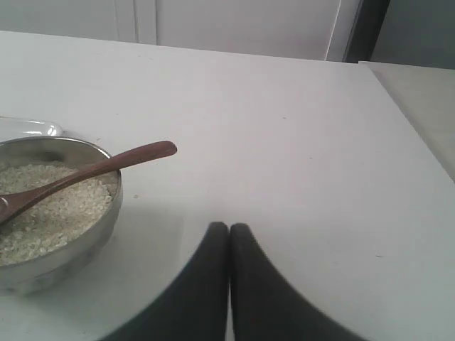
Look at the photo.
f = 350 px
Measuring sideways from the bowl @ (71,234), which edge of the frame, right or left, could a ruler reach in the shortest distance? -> Left
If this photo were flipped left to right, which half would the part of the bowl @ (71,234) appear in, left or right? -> Right
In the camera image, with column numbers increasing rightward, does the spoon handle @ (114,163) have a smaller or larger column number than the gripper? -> Smaller
